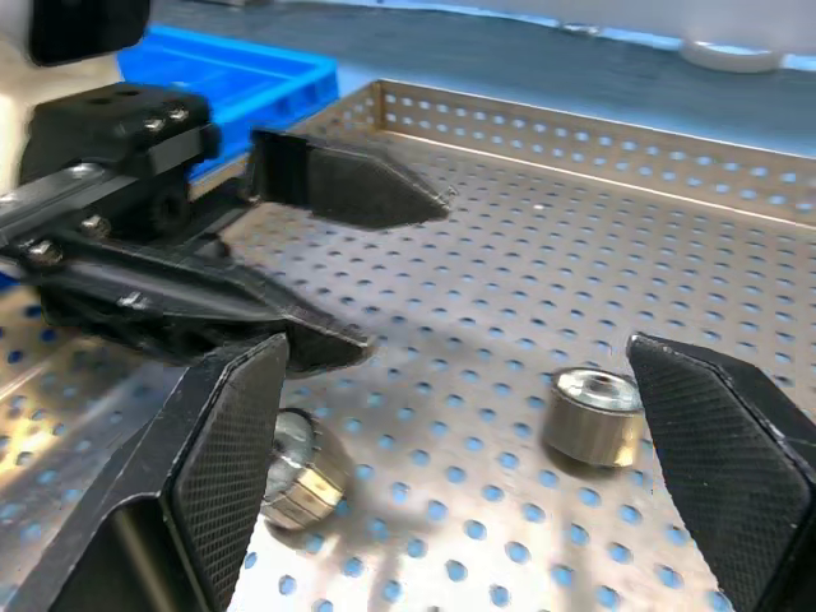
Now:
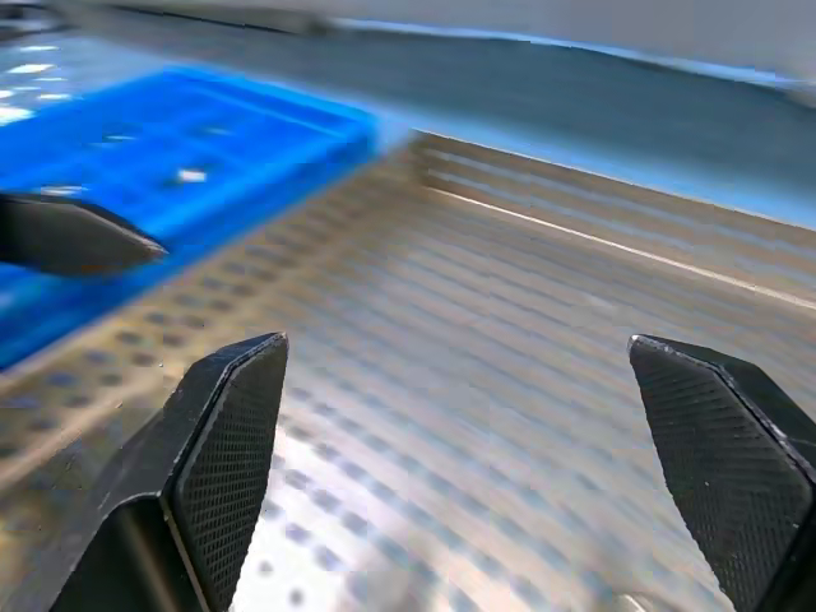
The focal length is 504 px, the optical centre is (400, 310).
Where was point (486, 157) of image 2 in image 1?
[425, 102]
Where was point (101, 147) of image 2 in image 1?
hidden
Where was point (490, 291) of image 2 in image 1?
hidden
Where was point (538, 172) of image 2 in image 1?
[470, 113]
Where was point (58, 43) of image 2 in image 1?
out of view
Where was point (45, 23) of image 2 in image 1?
out of view
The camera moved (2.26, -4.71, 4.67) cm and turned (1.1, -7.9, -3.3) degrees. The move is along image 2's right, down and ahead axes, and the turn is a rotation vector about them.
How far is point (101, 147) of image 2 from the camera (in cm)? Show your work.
In image 1: hidden, so can't triangulate
Depth by eye ≈ 37.3 cm
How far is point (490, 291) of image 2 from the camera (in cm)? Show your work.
In image 1: hidden, so can't triangulate
Depth by eye ≈ 25.4 cm
